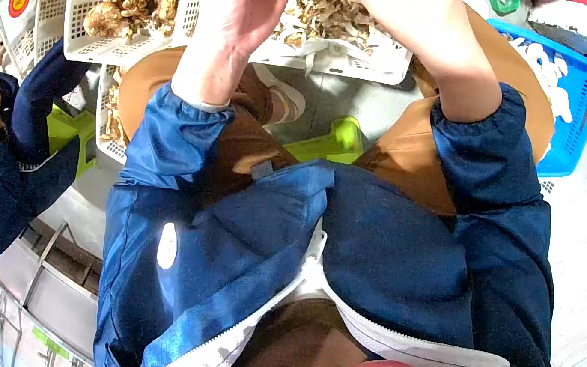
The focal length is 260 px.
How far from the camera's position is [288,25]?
38.0 centimetres

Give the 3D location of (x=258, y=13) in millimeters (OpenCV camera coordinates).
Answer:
(-38, -152, 201)

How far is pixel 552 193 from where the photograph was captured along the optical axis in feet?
2.013

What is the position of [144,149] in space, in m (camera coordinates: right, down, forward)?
(-0.165, -0.034, 0.254)

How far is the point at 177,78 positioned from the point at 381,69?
0.315 meters

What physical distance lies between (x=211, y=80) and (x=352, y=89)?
0.593 meters

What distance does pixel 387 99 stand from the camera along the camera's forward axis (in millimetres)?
751

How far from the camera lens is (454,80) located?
0.507 feet

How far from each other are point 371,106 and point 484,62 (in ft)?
2.113

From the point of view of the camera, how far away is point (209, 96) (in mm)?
233

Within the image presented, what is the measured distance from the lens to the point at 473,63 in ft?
0.464

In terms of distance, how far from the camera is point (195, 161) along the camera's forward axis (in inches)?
10.70

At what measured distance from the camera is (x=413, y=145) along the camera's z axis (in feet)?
1.146

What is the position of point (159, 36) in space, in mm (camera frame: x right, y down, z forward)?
(-339, -338, 502)

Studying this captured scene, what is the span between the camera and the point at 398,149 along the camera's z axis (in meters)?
0.376
